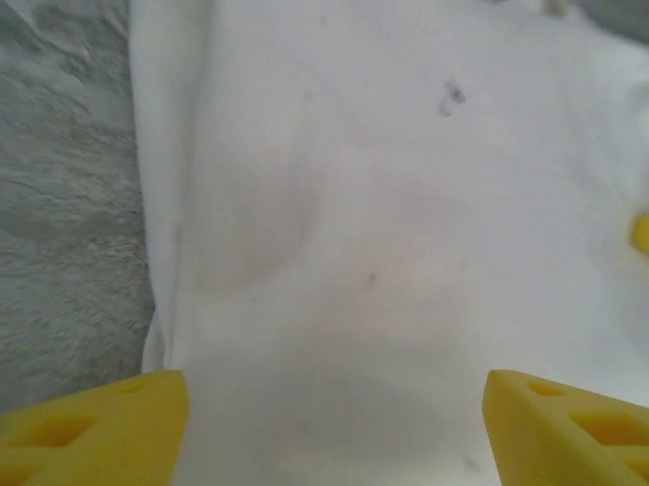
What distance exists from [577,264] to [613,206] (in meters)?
0.054

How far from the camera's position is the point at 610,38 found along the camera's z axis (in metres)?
0.271

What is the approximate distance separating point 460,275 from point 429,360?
0.132ft

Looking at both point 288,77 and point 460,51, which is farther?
point 460,51

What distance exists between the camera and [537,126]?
0.218 m

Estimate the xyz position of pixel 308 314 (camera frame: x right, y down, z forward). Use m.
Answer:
(-0.007, 0.025, 0.142)

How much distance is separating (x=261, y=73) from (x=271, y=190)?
49 millimetres

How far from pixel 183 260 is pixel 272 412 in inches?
2.27

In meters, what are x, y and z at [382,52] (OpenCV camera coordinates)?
(0.025, -0.090, 0.185)

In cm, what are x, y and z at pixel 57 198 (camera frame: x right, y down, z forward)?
(-8.3, -1.4, 11.9)

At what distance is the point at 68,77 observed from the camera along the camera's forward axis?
128mm

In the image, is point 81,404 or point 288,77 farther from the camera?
point 288,77

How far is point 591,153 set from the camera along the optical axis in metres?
0.232

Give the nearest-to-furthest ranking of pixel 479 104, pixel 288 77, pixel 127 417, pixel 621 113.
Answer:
pixel 127 417 → pixel 288 77 → pixel 479 104 → pixel 621 113

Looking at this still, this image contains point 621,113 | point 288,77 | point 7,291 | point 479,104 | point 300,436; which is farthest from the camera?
point 621,113

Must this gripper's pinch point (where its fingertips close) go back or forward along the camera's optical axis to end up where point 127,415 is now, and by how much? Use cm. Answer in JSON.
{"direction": "back", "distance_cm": 2.4}

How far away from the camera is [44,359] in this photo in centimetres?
10.9

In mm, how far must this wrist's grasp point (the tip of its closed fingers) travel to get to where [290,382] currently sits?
46

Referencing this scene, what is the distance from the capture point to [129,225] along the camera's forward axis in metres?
0.126

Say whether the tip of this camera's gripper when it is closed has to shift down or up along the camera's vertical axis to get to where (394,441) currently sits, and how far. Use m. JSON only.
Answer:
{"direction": "down", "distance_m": 0.037}

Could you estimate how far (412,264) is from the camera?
0.164 meters

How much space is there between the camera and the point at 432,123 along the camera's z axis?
18.7 cm

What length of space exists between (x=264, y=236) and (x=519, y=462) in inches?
3.94

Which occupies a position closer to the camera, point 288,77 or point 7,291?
point 7,291

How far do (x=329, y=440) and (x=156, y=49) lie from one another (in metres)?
0.151

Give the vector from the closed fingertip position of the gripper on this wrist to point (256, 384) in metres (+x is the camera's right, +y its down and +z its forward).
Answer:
(-0.025, 0.011, 0.037)

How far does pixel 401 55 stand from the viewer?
189mm
